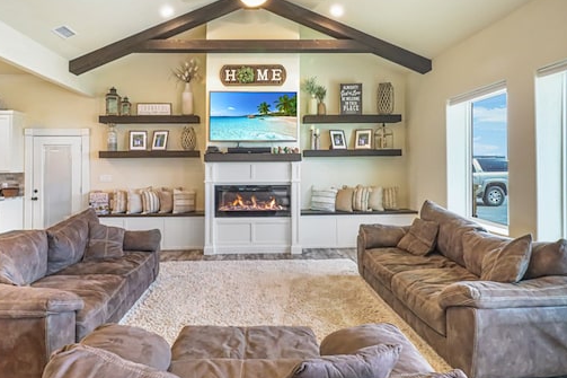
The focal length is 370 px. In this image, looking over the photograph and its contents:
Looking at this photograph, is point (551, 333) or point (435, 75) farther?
point (435, 75)

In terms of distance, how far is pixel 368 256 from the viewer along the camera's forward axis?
420 cm

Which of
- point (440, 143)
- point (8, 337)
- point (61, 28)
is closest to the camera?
point (8, 337)

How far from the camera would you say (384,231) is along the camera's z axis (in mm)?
4410

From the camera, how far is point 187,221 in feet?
19.5

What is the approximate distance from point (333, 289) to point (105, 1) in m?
4.22

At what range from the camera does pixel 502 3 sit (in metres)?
3.83

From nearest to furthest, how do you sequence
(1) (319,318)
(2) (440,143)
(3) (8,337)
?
1. (3) (8,337)
2. (1) (319,318)
3. (2) (440,143)

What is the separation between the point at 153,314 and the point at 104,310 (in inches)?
30.8

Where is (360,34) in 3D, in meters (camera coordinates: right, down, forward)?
(1.12, -2.29, 5.43)

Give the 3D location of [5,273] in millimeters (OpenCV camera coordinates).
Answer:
(-1913, 580, 2425)

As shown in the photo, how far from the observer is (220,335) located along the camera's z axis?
6.51ft

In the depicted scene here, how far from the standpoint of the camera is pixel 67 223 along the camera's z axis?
3.51m

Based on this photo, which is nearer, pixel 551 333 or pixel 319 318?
pixel 551 333

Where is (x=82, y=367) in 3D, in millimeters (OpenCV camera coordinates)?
(-535, 473, 967)

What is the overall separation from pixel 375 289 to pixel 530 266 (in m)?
1.54

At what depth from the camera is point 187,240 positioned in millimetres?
5965

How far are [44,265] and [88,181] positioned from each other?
3474 millimetres

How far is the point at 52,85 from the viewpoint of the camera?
6.01m

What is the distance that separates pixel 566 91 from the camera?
363 cm

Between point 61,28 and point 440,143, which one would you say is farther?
point 440,143

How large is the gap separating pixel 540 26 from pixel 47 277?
498cm

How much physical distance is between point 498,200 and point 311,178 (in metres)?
2.85
